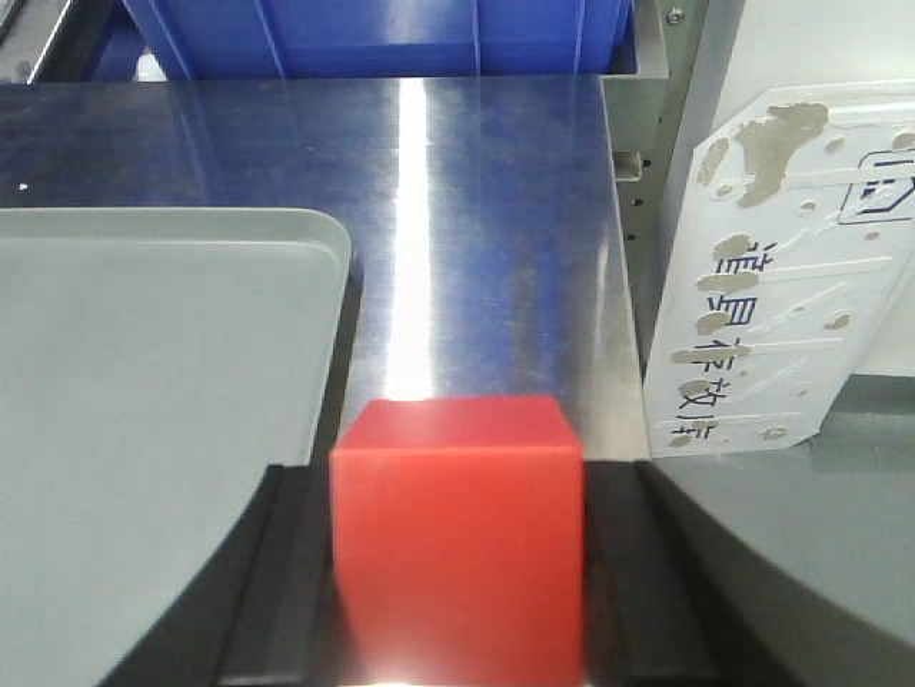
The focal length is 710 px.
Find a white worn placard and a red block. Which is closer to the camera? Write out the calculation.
White worn placard: pixel (789, 268), depth ≈ 84.5 cm
Red block: pixel (455, 493), depth ≈ 9.2 cm
Comparison: 9.2 < 84.5
Closer: red block
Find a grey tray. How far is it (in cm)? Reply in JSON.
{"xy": [166, 335], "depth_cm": 34.1}
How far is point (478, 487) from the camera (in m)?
0.092
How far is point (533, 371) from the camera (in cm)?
32.4
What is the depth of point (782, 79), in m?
0.682
